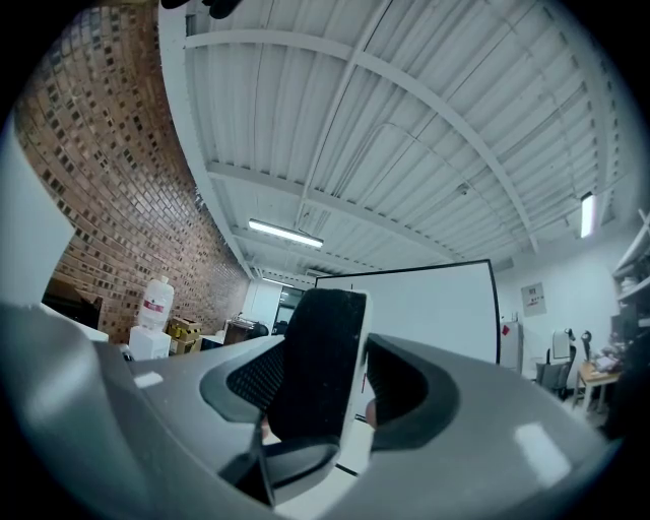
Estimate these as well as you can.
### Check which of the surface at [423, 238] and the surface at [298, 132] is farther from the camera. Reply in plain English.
The surface at [423, 238], it's more distant.

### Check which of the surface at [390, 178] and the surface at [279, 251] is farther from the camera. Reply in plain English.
The surface at [279, 251], it's more distant.

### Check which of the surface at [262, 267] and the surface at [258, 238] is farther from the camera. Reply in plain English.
The surface at [262, 267], it's more distant.

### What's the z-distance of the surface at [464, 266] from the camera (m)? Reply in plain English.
Looks like 0.66 m.

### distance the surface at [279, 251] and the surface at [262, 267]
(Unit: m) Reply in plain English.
Straight line: 1.09 m.

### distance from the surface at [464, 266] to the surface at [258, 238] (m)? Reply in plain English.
My estimate is 3.56 m.

